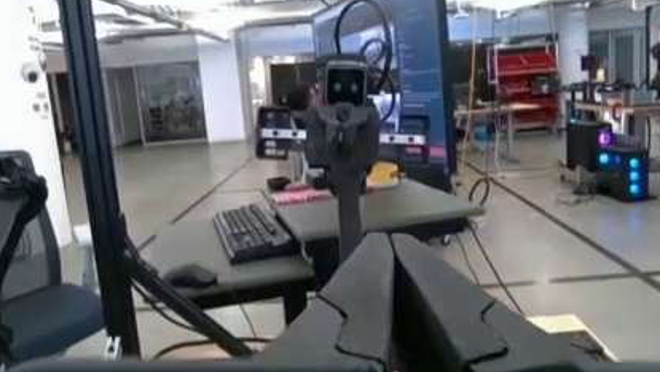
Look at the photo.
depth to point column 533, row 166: 6.3 m
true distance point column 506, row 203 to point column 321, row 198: 4.0 m
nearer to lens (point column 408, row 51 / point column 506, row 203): Point column 408, row 51
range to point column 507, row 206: 5.0 m
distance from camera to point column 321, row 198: 1.4 m
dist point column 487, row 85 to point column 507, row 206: 1.5 m
